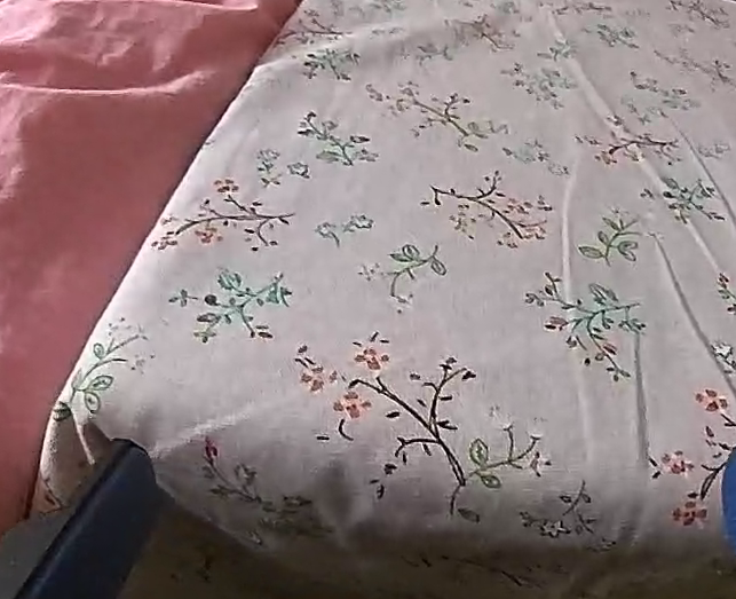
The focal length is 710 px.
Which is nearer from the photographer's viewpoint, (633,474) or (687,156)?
(633,474)

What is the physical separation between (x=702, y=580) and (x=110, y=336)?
22.1cm

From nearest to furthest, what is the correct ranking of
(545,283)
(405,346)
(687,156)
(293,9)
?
(405,346) → (545,283) → (687,156) → (293,9)

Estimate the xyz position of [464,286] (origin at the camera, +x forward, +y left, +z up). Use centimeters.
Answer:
(25.9, -3.5, 0.5)

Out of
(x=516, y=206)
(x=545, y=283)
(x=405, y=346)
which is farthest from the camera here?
(x=516, y=206)

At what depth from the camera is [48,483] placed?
0.731 ft

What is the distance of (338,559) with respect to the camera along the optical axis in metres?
0.240

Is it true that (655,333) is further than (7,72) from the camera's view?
No

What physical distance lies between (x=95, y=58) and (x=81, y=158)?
71 millimetres

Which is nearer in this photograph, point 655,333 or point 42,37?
point 655,333

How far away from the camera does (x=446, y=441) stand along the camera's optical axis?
0.208m

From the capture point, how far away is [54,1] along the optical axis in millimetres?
347

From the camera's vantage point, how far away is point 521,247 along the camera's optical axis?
27.7 cm

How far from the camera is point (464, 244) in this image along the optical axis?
0.278m

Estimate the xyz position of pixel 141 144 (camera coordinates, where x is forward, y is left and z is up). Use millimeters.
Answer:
(314, 107, 71)

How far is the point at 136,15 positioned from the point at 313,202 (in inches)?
6.96

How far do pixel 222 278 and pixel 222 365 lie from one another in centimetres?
4.4

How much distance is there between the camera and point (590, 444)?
0.674 feet

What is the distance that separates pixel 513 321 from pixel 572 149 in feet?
0.433

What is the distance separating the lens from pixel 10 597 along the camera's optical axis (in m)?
0.072

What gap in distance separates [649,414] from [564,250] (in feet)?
0.282

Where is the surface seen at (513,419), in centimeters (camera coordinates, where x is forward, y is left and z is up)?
(21.2, -4.4, -3.7)

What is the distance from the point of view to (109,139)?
0.305 meters
